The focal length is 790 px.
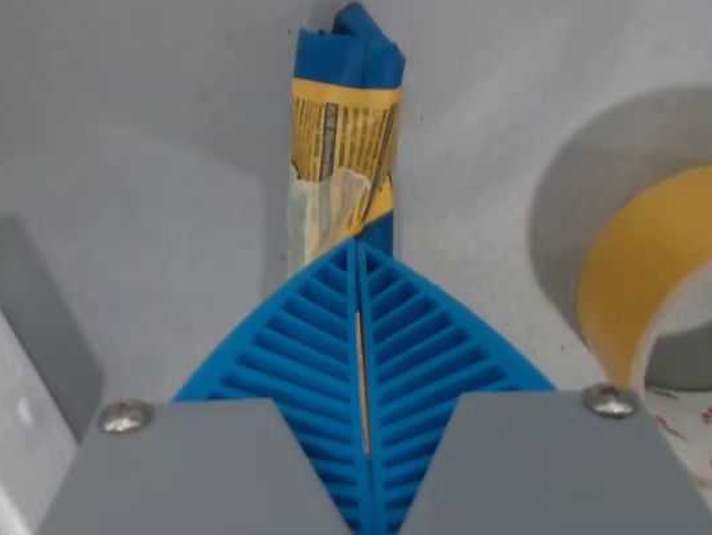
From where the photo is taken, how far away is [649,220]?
23.2 centimetres

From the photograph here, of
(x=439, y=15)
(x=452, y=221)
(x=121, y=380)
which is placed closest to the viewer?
(x=439, y=15)

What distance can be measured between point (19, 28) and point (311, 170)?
9.3 centimetres

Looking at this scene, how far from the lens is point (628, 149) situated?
0.24 metres

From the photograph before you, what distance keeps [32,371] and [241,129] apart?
10.9 centimetres

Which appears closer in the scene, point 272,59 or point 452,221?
point 272,59

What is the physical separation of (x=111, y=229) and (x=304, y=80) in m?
0.09

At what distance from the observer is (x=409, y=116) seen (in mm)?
234

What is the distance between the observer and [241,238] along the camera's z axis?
0.25 m

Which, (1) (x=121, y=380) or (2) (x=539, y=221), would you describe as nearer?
(2) (x=539, y=221)

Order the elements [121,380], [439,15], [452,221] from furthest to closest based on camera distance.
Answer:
[121,380] > [452,221] > [439,15]

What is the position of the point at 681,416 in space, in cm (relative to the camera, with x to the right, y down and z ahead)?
(10.6, 4.9, 26.2)

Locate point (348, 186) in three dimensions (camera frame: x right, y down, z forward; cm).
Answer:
(-0.2, -2.1, 20.8)

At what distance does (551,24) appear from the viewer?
0.22 meters

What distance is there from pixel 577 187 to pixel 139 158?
133 mm

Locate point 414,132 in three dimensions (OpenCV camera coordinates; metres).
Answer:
(0.017, -0.040, 0.236)

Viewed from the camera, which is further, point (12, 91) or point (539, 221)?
point (539, 221)

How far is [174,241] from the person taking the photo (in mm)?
250

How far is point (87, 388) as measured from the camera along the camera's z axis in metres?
0.27

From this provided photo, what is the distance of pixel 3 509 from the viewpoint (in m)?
0.23

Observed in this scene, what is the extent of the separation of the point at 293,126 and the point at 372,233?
0.04m

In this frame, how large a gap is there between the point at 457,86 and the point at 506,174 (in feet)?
0.10

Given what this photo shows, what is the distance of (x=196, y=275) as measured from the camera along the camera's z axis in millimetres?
255
